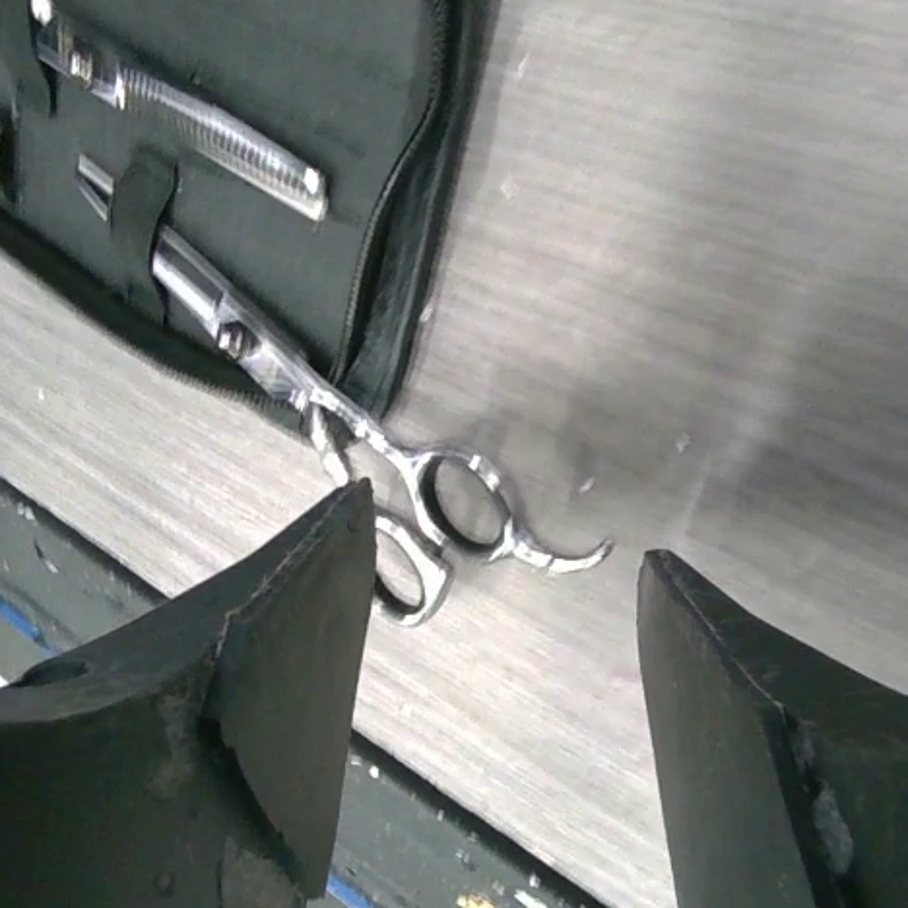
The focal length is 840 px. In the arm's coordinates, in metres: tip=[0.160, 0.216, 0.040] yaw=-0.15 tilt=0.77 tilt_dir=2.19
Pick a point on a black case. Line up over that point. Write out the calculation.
Black case: pixel (352, 76)
Where the gripper would land: (579, 509)
Error right in the image ≈ -0.046 m
Error up in the image ≈ 0.082 m
Image right, in the arm's axes = (cos(yaw), sin(yaw)) = (cos(-0.15), sin(-0.15)) = (0.989, -0.149)
Image up, in the arm's axes = (-sin(yaw), cos(yaw)) = (0.149, 0.989)
Move = error right * image right + error up * image up = -0.046 * (0.989, -0.149) + 0.082 * (0.149, 0.989) = (-0.033, 0.088) m
Target = tip + move = (0.160, 0.216) + (-0.033, 0.088) = (0.127, 0.304) m
Length of the move = sqrt((-0.033)^2 + 0.088^2) = 0.094 m
Already lined up (within 0.02 m)? 0.094 >= 0.02, so no
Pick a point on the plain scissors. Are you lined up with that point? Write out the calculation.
Plain scissors: pixel (249, 338)
Where the gripper would land: (579, 509)
Error right in the image ≈ -0.077 m
Error up in the image ≈ 0.029 m
Image right, in the arm's axes = (cos(yaw), sin(yaw)) = (cos(-0.15), sin(-0.15)) = (0.989, -0.149)
Image up, in the arm's axes = (-sin(yaw), cos(yaw)) = (0.149, 0.989)
Move = error right * image right + error up * image up = -0.077 * (0.989, -0.149) + 0.029 * (0.149, 0.989) = (-0.072, 0.040) m
Target = tip + move = (0.160, 0.216) + (-0.072, 0.040) = (0.088, 0.256) m
Length of the move = sqrt((-0.072)^2 + 0.040^2) = 0.082 m
Lined up (within 0.02 m)? 0.082 >= 0.02, so no
